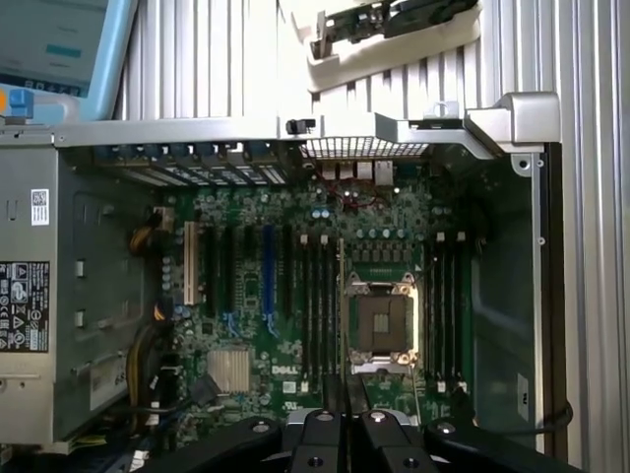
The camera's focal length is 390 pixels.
Relative to the camera, the spot at pixel [629, 367] is deeper than the spot at pixel [75, 342] by 11.3 cm.
Measured from the camera, the closer of the spot at pixel [519, 110] and the spot at pixel [458, 16] is the spot at pixel [519, 110].
Of the spot at pixel [426, 282] and the spot at pixel [199, 403], the shallower in depth is the spot at pixel [199, 403].
Between the spot at pixel [353, 53] and the spot at pixel [426, 282], the distance is 25.2 cm.
The estimated depth of the spot at pixel [353, 53] from the camera is 40.8 cm.
The spot at pixel [199, 403] lies at a distance from the spot at pixel [75, 342] of about 11.6 cm.
